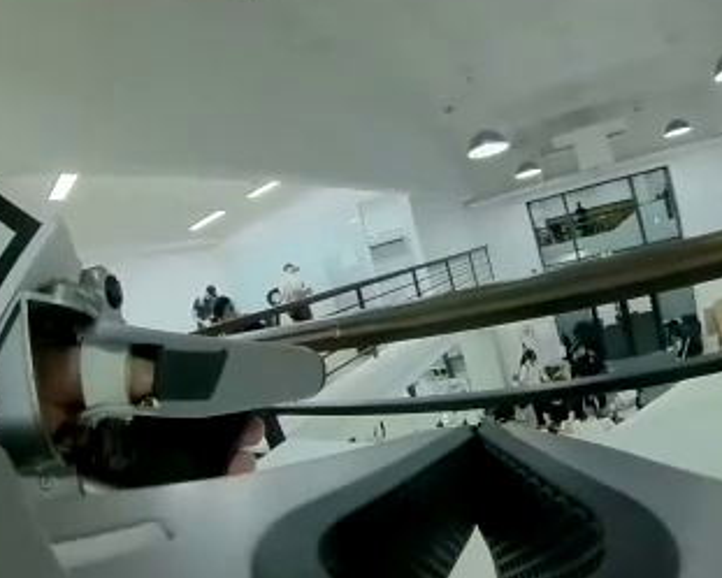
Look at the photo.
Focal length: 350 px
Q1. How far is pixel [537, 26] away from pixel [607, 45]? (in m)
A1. approx 1.260 meters

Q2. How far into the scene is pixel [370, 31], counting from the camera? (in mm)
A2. About 3126 millimeters.

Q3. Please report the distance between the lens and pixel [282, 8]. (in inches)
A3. Close to 104.2 inches.

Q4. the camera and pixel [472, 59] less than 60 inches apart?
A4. no

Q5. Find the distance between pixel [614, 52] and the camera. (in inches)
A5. That's 133.0 inches.

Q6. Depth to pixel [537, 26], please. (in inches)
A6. Around 123.3 inches.

